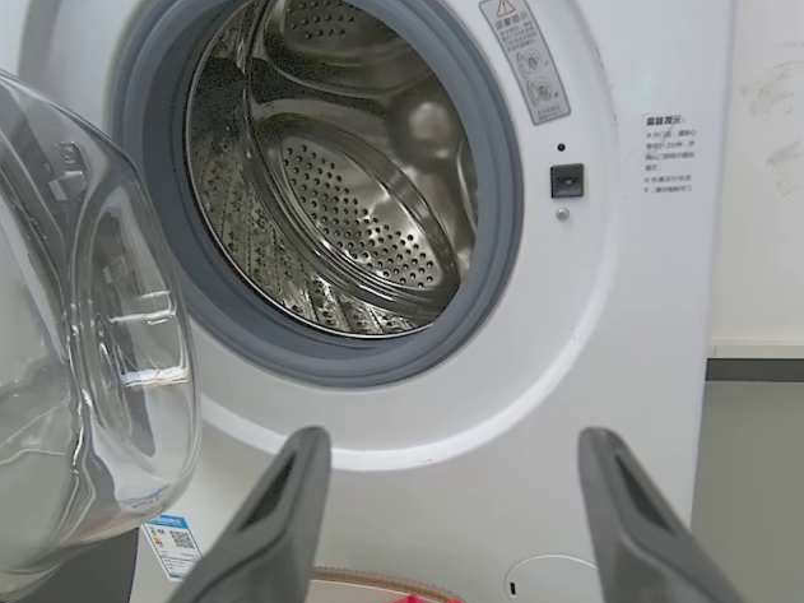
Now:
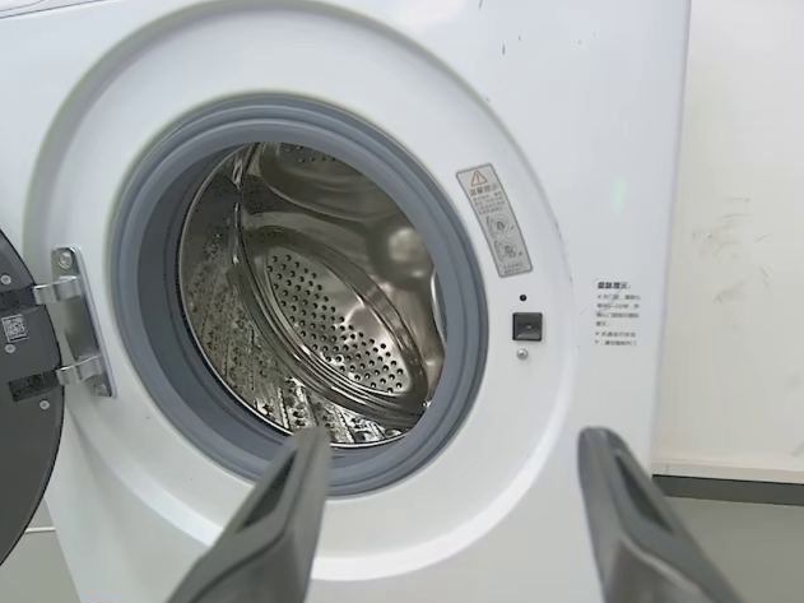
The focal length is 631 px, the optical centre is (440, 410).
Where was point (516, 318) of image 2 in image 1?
[554, 172]
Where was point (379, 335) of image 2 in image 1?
[405, 227]
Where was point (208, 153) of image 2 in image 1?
[210, 7]
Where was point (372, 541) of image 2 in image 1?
[407, 432]
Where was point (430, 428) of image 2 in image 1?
[465, 307]
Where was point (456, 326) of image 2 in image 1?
[488, 188]
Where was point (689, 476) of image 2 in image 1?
[740, 357]
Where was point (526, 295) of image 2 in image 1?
[565, 144]
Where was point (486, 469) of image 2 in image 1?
[527, 346]
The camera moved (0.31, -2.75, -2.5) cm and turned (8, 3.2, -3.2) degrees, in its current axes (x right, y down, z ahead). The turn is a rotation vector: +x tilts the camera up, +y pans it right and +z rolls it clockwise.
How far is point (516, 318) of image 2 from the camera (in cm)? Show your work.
Same point in image 1: (554, 172)
Lens distortion: small
Corrected for the turn = (554, 172) rotated by (-8, -3.2, 3.2) degrees = (524, 275)
Disparity in y = 275 - 318 = -43 px
Pixels from centre = 275 - 410 = -135 px
Depth = (focal length × move down - pixels from centre × move ahead) / disparity = (631 × (-2.75) - (-135) × (-2.5)) / (-43) = (-1735.25 - 337.5) / (-43) = -2072.75 / (-43) = 48.2 cm
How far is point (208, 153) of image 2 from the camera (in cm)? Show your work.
Same point in image 1: (210, 7)
Lens distortion: small
Corrected for the turn = (210, 7) rotated by (-8, -3.2, 3.2) degrees = (208, 103)
Disparity in y = 103 - 153 = -50 px
Pixels from centre = 103 - 410 = -307 px
Depth = (focal length × move down - pixels from centre × move ahead) / disparity = (631 × (-2.75) - (-307) × (-2.5)) / (-50) = (-1735.25 - 767.5) / (-50) = -2502.75 / (-50) = 50.1 cm
